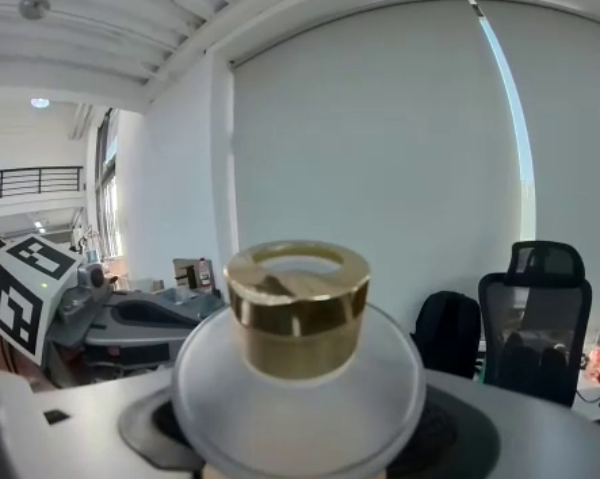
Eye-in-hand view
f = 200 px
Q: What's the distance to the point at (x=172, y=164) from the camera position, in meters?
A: Approximately 1.613 m.
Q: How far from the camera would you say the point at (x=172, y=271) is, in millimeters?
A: Approximately 1757 mm.
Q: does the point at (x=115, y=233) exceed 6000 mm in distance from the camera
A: No.
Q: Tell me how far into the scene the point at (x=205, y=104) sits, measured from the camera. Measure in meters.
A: Approximately 1.364 m.
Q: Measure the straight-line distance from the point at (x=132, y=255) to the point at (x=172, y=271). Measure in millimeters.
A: Approximately 1237 mm.
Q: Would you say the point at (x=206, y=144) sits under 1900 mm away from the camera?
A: Yes.
